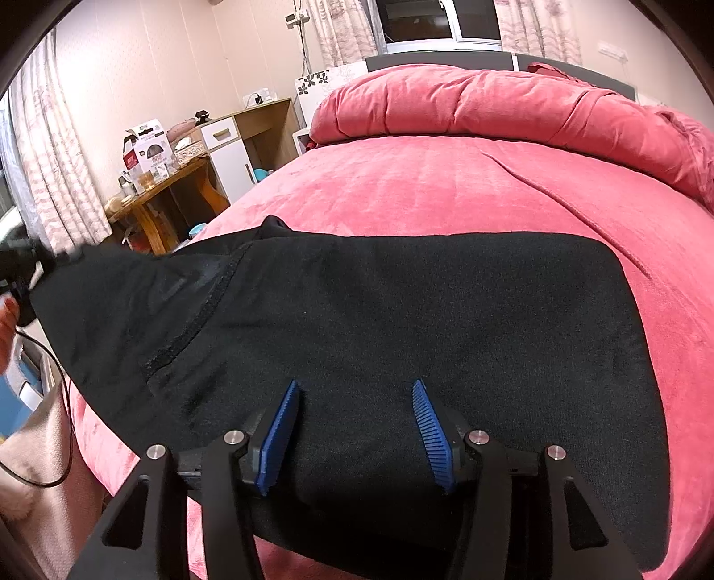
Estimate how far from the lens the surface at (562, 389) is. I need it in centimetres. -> About 9.5 cm
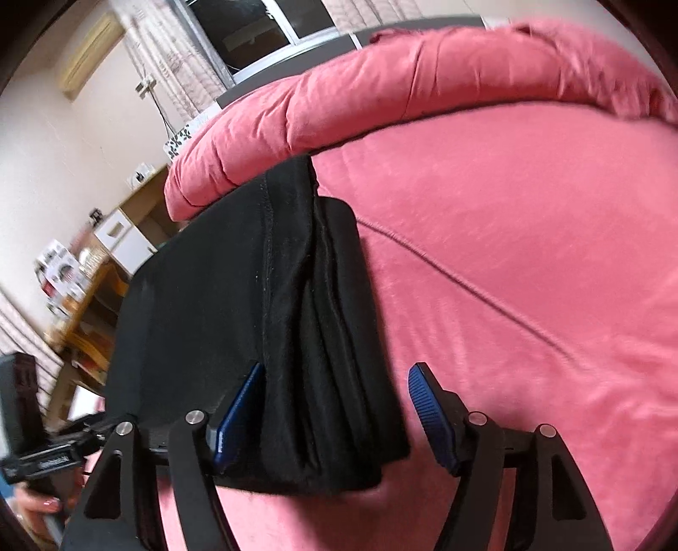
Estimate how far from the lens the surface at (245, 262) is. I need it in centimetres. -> About 17.3 cm
